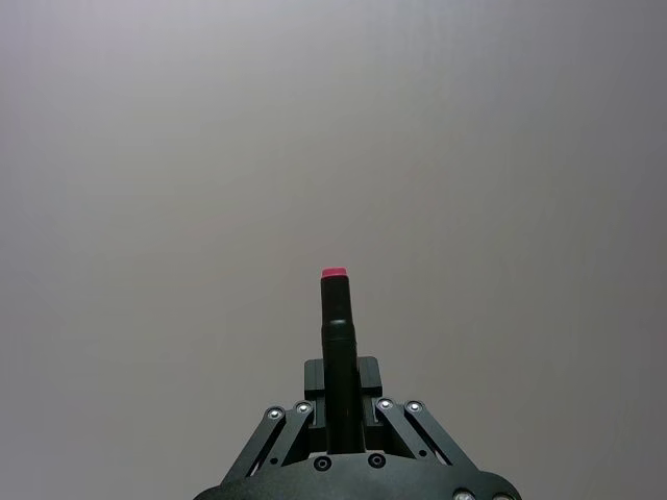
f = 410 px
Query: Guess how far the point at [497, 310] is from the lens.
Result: 31.4 cm
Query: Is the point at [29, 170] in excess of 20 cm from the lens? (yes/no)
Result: yes
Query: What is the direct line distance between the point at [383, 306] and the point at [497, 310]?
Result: 8.9 cm
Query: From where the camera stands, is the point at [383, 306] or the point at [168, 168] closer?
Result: the point at [383, 306]
